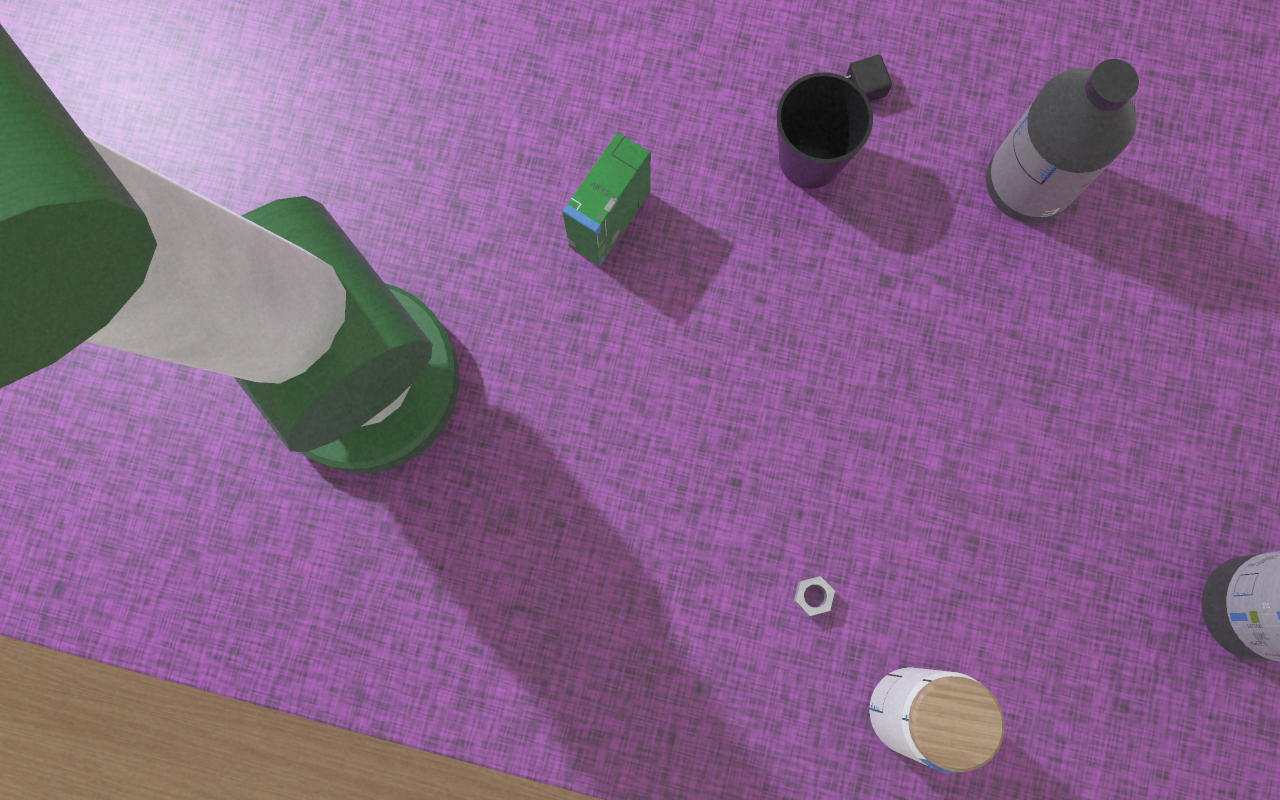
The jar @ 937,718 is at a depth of 763 millimeters.
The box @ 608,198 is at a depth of 887 millimeters.
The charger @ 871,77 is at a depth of 967 millimeters.
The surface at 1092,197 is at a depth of 973 millimeters.
